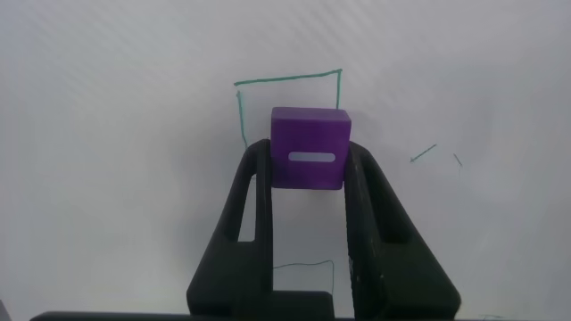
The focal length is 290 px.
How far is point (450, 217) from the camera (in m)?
0.162
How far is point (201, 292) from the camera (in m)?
0.065
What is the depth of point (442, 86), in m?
0.129
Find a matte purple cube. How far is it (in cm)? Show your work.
Location: (310, 129)
Endpoints: (270, 147), (347, 149)
Apparent span = sqrt((347 - 270)**2 + (149 - 147)**2) = 77 px
Actual span ~ 2.9 cm
Distance from the camera = focal length * actual span / apparent span = 290 * 2.9 / 77 = 10.9 cm
